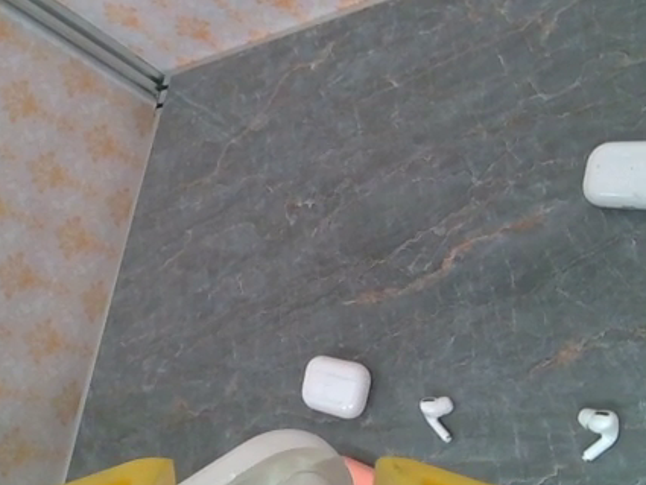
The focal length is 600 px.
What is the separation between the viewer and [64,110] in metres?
0.784

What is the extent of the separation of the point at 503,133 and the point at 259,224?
25.7 centimetres

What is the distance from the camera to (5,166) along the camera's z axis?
716 millimetres

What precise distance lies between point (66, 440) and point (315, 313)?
458 mm

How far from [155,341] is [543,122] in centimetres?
45.1

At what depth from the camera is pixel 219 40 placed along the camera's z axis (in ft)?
2.539

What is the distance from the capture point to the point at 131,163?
0.865 m

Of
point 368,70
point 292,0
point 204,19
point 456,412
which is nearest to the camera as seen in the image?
point 456,412

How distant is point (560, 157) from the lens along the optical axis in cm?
45.0

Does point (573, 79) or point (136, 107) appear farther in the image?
point (136, 107)

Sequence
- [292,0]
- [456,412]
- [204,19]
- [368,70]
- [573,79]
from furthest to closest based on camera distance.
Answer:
[204,19], [292,0], [368,70], [573,79], [456,412]

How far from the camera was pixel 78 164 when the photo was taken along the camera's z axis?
79.7cm

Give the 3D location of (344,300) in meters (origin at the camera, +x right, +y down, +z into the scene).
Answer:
(0.018, 0.051, 0.522)

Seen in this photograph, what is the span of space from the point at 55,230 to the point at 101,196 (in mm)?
86

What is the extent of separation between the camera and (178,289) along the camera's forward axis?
2.174 ft

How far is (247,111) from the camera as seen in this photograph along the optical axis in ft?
2.279

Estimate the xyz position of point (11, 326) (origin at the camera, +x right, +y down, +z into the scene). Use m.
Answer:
(-0.394, 0.105, 0.715)

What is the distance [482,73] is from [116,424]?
52.6 centimetres

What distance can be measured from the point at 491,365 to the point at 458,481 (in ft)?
1.194

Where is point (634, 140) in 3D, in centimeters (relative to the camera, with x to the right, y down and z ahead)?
(21.1, -6.9, 42.3)

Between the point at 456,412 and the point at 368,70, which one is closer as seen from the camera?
the point at 456,412

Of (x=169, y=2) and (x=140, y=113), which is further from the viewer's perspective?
(x=140, y=113)

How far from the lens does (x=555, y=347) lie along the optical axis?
0.407 meters
